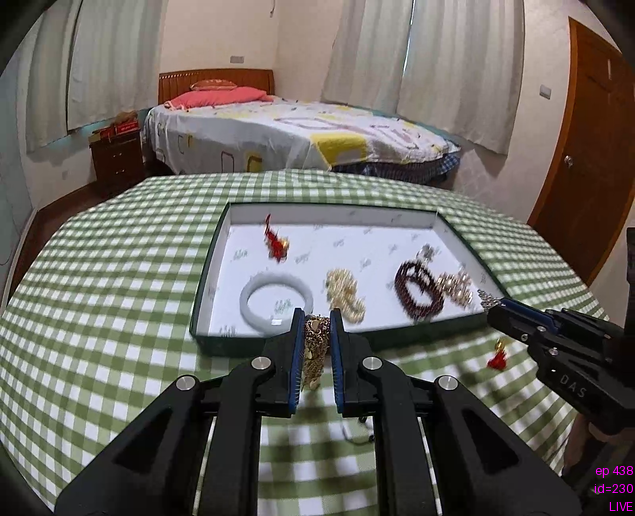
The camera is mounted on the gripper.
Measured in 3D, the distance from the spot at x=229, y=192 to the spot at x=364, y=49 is 1.976 metres.
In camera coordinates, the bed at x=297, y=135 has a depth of 0.573 metres.
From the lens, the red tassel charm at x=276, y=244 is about 0.285 metres away.
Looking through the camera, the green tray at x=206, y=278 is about 0.207 metres away.
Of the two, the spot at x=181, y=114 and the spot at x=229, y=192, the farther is the spot at x=181, y=114.
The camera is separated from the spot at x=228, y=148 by 0.779 metres.
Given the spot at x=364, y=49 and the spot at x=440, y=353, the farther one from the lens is the spot at x=364, y=49.
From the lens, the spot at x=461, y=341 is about 0.211 metres away.
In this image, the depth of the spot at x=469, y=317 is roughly 0.196 metres.
